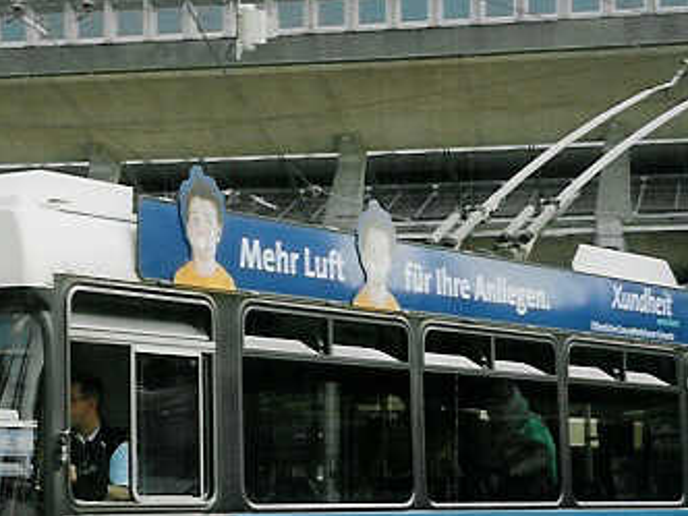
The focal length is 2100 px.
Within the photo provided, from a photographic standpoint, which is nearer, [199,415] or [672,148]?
[199,415]

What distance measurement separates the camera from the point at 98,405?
8426 mm

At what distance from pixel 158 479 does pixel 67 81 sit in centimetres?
3096

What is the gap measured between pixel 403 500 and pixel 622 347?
262cm

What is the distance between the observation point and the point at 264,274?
31.5 feet

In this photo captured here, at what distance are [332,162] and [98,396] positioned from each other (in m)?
33.6

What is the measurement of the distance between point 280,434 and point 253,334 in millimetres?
478

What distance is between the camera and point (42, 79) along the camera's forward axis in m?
38.7

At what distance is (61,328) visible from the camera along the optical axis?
824cm

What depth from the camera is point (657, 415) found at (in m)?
12.7

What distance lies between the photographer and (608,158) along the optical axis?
64.6 ft

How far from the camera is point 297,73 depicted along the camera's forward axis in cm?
3940

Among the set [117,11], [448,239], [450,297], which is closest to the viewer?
[450,297]

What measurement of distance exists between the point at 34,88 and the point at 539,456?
28.2m

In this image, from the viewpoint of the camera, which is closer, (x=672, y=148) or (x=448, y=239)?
(x=448, y=239)

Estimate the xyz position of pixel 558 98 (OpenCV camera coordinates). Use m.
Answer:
(4.09, -3.04, 40.23)

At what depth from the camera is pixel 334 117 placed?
133ft

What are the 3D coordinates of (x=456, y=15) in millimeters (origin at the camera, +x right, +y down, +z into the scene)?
(2112, -4536, 39501)

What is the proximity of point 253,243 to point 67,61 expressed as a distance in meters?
30.2

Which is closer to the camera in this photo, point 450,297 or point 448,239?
point 450,297

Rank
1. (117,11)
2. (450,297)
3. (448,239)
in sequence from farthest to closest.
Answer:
(117,11), (448,239), (450,297)

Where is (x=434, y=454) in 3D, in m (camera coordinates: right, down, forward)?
(0.46, 0.99, 10.56)

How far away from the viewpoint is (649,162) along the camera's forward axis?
143ft
